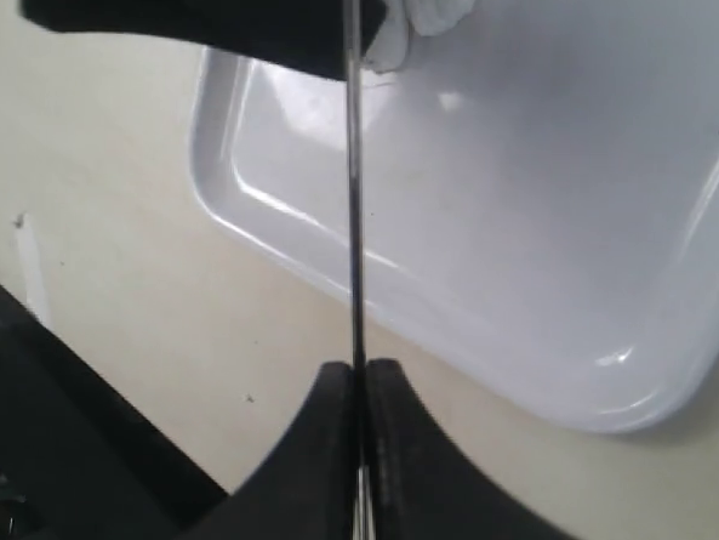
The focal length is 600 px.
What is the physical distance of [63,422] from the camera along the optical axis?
1.166ft

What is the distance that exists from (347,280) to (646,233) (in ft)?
0.313

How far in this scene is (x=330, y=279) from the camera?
21.2cm

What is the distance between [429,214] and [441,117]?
0.100 feet

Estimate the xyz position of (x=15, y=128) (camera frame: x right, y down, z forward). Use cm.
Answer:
(-19.1, -7.9, 33.1)

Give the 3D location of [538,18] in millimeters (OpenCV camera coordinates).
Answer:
(49, -69, 163)

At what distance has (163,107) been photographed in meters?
0.259

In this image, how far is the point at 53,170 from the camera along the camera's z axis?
0.314 m

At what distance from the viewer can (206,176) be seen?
241 millimetres

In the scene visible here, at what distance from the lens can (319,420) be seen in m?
0.093

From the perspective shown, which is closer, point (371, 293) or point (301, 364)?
point (371, 293)

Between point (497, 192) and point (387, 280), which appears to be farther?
point (387, 280)

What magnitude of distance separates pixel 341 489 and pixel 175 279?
214 mm

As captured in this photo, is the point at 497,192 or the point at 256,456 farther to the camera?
the point at 256,456

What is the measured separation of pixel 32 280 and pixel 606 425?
0.312m

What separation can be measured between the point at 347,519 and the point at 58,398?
32.6cm

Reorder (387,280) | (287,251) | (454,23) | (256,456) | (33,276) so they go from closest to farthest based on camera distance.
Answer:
(454,23)
(387,280)
(287,251)
(256,456)
(33,276)

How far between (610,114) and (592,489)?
0.346 feet

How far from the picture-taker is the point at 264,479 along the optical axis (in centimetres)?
7.8

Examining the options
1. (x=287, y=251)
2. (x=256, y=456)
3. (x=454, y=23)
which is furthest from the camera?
(x=256, y=456)

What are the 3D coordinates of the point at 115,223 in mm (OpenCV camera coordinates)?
(-118, -22, 290)

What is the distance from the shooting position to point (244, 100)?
0.752 ft

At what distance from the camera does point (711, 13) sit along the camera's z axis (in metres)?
0.141
